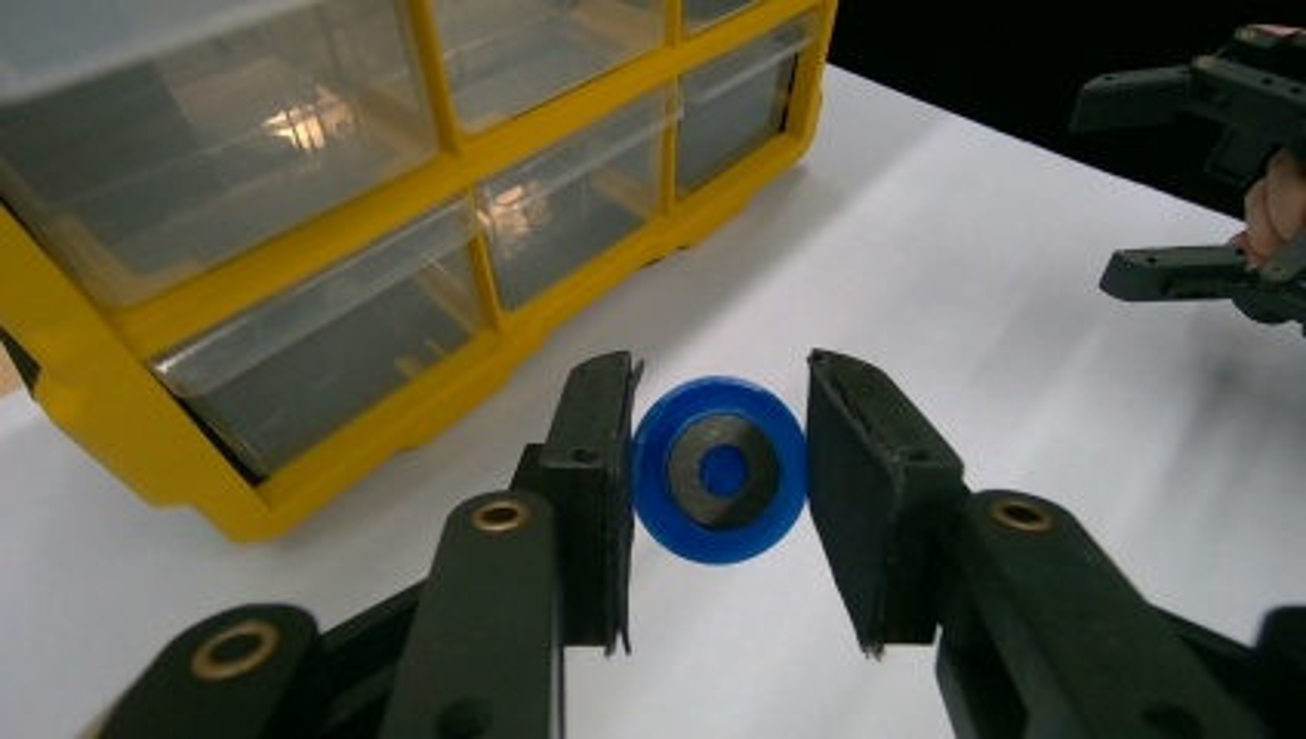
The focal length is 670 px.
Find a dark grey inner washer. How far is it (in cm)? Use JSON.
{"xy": [722, 512], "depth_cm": 9.7}
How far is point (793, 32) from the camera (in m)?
0.36
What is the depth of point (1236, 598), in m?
0.26
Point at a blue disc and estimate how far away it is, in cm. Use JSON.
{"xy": [719, 457], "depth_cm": 9.6}
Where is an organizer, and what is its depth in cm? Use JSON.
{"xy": [334, 189], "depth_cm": 21.7}
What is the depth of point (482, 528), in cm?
6.7
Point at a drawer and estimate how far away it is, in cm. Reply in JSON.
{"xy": [287, 371], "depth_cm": 24.3}
